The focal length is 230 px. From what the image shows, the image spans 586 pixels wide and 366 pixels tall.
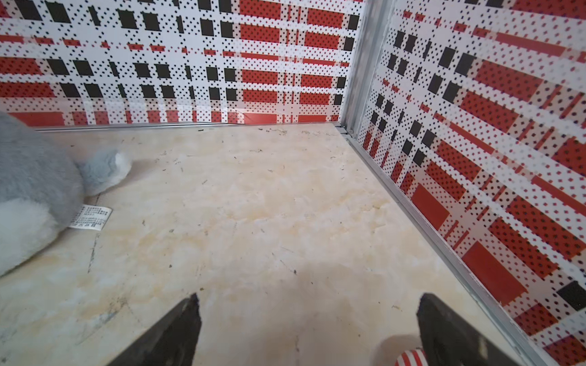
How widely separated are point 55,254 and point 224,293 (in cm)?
16.2

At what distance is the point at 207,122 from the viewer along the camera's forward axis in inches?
18.61

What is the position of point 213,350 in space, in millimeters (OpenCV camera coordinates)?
(-61, 121, 177)

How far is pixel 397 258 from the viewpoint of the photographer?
10.33 inches

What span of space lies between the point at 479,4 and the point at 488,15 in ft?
0.067

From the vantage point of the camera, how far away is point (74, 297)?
196mm

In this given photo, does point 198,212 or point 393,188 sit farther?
point 393,188

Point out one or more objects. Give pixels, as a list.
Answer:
- grey plush dog (18,196)

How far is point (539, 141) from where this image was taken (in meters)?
0.220

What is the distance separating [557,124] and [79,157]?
0.577 meters

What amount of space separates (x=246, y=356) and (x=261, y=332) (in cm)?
1.8

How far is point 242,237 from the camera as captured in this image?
0.260m

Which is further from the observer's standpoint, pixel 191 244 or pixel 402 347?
pixel 191 244

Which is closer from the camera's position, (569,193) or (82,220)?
(569,193)

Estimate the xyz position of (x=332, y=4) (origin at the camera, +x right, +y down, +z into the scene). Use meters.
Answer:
(0.071, -0.298, 0.409)

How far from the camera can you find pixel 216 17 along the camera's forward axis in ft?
1.253

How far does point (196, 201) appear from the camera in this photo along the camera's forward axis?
29.4cm

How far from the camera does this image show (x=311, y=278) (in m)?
0.230
